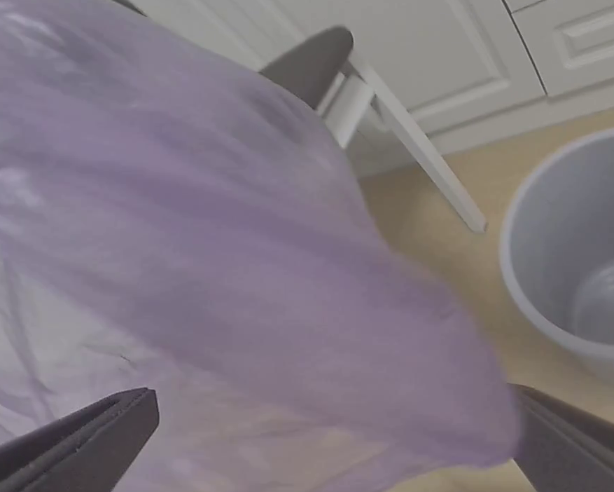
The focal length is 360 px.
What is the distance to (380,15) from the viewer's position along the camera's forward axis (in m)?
0.529

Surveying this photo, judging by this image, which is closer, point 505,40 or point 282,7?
point 505,40

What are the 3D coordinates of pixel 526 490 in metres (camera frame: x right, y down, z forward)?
(0.276, 0.319, 0.373)

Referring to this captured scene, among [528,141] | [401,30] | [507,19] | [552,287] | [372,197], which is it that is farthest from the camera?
[372,197]

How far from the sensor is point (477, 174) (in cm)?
69.6

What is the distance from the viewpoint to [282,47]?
2.135 feet

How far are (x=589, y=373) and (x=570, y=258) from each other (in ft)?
0.520

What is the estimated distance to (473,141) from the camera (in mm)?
721

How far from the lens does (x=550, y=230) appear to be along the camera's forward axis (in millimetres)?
365

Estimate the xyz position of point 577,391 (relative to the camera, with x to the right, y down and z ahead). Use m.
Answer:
(0.351, 0.198, 0.392)

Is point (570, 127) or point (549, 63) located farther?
point (570, 127)

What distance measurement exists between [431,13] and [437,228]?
404 millimetres

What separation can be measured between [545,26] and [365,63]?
31.9cm

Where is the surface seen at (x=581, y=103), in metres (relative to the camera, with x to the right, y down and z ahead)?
(0.508, -0.253, 0.534)

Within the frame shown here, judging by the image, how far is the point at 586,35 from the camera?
1.378ft

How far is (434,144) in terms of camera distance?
2.520 feet

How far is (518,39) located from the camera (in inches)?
18.84

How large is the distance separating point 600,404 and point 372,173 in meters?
0.721

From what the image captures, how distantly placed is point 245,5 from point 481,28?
424 millimetres

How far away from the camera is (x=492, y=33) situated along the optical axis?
0.487 meters

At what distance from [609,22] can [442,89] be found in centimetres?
31.6

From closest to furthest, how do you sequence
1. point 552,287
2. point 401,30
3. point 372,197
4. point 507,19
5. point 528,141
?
point 552,287, point 507,19, point 401,30, point 528,141, point 372,197

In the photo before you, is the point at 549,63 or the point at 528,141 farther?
the point at 528,141
